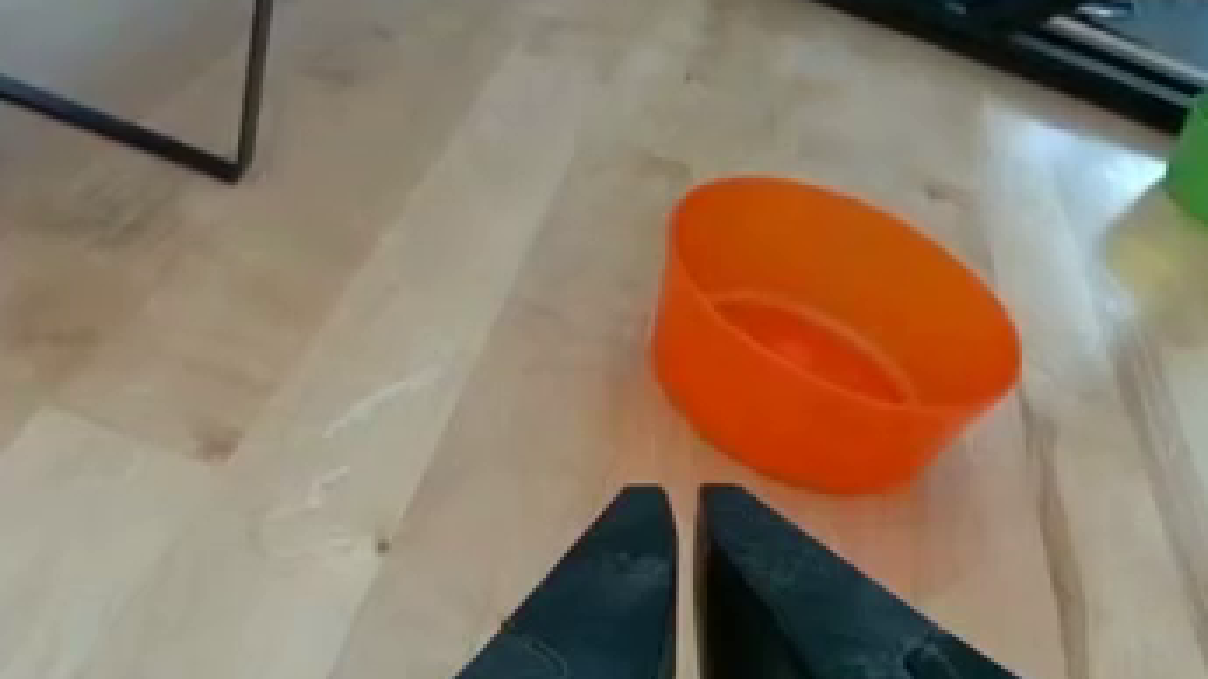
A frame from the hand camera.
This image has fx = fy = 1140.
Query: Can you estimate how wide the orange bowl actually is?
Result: 9.5 centimeters.
